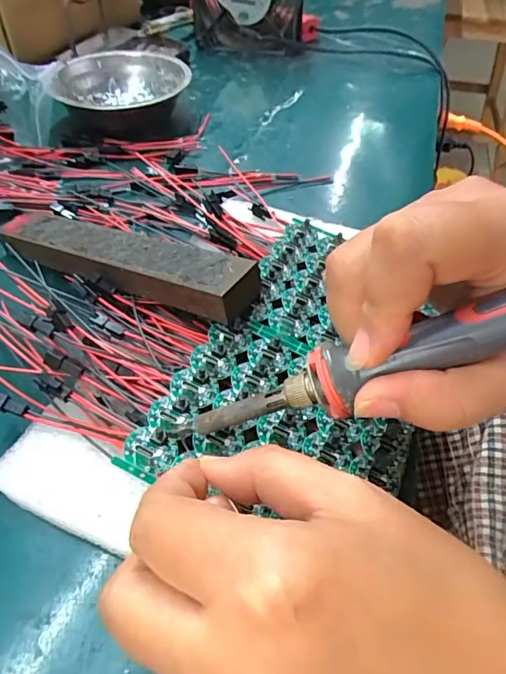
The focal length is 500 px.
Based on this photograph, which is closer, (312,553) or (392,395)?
(312,553)

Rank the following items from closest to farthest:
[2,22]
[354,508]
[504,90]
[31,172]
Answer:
[354,508] → [31,172] → [2,22] → [504,90]

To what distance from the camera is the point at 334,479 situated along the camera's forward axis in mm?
153

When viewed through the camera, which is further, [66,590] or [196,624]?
[66,590]

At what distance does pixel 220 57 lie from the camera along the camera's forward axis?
1.943 ft

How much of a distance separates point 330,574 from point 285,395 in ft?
0.266

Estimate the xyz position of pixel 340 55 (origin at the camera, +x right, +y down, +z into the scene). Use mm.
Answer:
(99, -317, 579)

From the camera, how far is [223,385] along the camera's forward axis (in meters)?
0.232

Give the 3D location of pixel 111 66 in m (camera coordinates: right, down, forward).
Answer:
(-0.139, -0.265, 0.498)

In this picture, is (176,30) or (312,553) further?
(176,30)

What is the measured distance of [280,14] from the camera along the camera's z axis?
1.997 feet

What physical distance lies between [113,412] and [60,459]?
3.2 cm

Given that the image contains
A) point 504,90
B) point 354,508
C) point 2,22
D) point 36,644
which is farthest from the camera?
point 504,90

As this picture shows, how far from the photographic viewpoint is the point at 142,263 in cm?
26.8

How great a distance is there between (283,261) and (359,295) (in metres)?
0.127

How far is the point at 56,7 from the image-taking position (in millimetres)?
531

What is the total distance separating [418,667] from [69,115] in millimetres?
476

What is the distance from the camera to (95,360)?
23.8 centimetres

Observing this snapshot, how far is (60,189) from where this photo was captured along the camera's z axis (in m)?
0.387

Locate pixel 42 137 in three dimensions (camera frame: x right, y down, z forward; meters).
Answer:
(-0.191, -0.180, 0.453)

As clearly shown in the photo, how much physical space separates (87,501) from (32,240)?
0.580 ft

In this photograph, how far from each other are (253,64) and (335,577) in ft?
1.942

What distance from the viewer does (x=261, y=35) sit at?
581 millimetres
